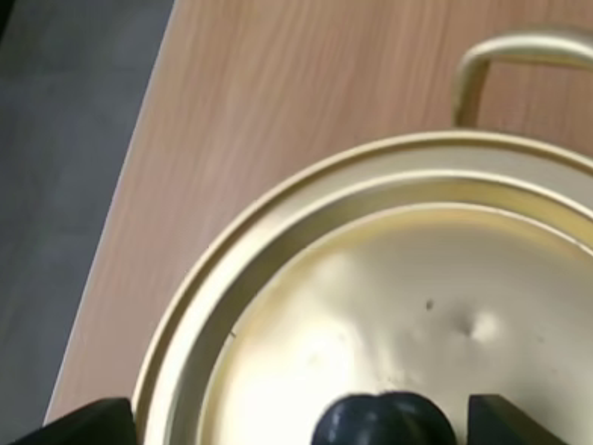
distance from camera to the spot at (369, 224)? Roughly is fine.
The spot at (369, 224) sits about 16 cm away.
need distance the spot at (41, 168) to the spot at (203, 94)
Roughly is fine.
About 139 cm, straight-line.
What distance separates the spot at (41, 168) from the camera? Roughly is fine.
158 cm or so.
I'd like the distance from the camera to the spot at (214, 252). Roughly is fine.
17 cm or so.
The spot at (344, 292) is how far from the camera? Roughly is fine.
Somewhere near 15 cm.
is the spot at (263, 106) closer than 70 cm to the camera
yes
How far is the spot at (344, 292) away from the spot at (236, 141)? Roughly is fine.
Just about 16 cm.
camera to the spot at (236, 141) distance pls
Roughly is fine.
29 cm from the camera.
